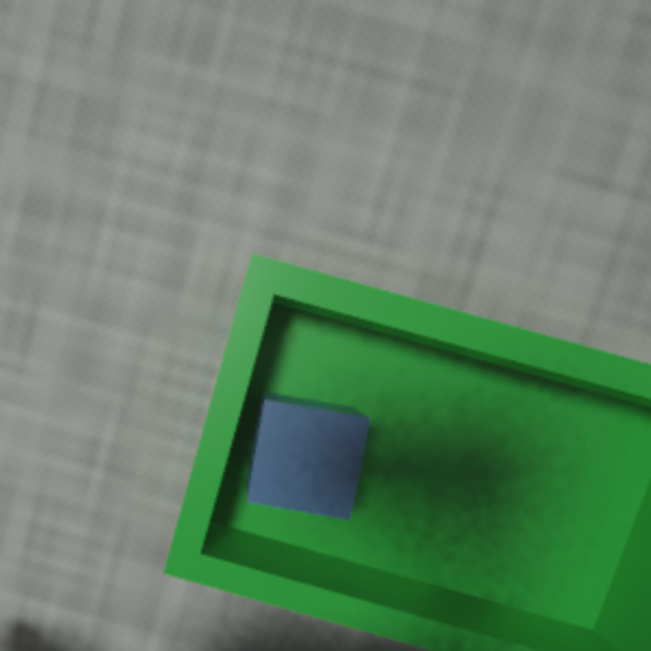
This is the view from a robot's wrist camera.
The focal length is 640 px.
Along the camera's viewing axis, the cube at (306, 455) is 5 inches out.
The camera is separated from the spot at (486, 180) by 7 inches.
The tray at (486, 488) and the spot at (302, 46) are 4 inches apart.
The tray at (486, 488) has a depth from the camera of 6 inches.
